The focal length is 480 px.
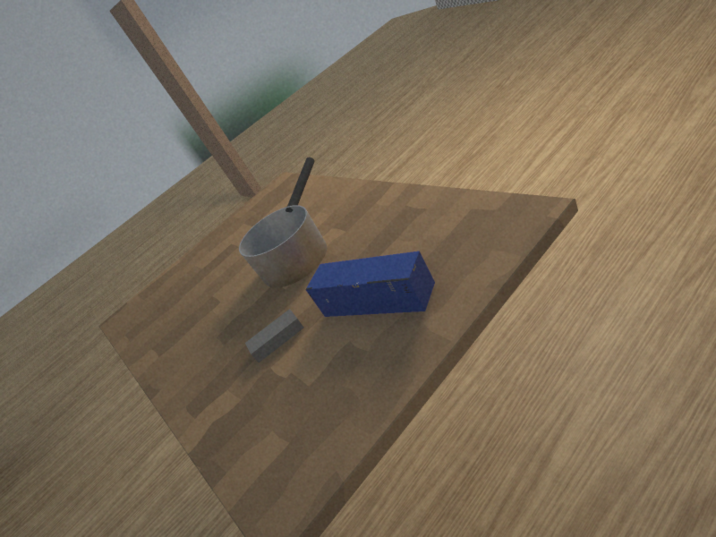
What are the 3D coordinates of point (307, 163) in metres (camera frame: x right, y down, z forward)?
(-0.123, -0.257, 1.174)

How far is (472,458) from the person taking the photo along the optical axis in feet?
4.485

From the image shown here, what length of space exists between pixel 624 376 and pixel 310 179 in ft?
3.453

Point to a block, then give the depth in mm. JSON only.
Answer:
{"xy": [274, 336], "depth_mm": 867}

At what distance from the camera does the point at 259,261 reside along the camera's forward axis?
99.1 centimetres

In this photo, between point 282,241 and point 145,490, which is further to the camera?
point 145,490

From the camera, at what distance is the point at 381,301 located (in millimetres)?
793

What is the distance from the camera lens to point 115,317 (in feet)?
4.314

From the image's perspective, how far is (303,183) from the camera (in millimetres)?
1141

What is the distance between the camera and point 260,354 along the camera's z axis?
0.868 meters

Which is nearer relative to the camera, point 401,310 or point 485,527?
point 401,310

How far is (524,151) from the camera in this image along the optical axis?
96.67 inches

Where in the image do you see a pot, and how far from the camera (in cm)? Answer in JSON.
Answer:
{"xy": [294, 251], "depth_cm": 98.6}

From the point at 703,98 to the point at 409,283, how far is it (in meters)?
2.138

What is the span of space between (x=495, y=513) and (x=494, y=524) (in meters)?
0.026

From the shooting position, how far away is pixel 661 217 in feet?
5.618

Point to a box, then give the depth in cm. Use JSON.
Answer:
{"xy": [372, 285], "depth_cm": 77.4}

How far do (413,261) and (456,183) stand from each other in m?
1.869

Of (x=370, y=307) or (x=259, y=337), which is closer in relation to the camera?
(x=370, y=307)

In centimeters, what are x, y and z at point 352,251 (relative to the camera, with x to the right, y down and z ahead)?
(-1.2, -3.5, 101.0)
